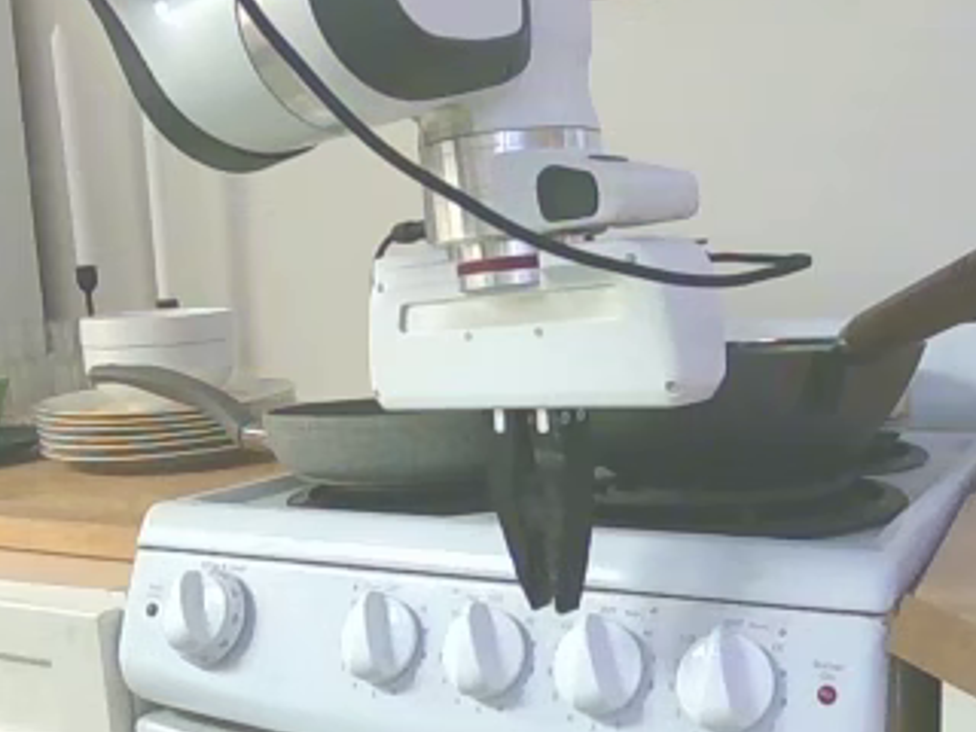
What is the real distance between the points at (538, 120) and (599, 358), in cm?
10.8
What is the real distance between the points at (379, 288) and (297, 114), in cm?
13.8
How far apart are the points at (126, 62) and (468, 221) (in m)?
0.167
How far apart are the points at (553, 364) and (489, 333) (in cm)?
4.2
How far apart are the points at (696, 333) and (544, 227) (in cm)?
8.0
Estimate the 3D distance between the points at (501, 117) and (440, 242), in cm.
6.4
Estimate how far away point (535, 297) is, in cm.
55.5
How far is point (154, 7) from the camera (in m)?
0.521
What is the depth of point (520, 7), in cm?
50.0
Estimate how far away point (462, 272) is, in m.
0.566
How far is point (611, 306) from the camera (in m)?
0.526
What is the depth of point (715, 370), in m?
0.518
